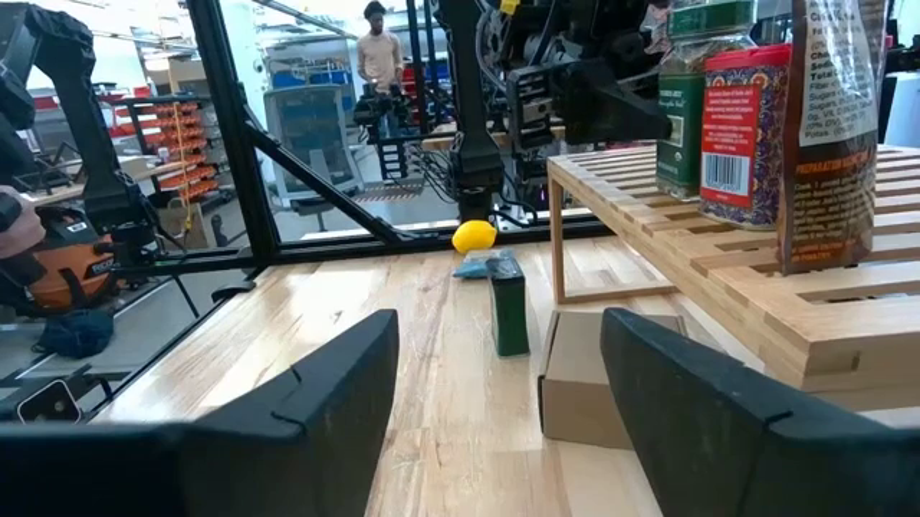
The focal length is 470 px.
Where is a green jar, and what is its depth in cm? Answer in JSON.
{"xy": [710, 26], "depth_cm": 23.9}
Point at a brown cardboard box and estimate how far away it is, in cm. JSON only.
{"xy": [580, 415], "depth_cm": 32.5}
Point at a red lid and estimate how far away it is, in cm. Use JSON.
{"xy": [774, 55], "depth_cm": 19.1}
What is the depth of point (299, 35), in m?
3.941
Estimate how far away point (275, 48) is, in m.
3.932
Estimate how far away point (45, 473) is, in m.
0.034
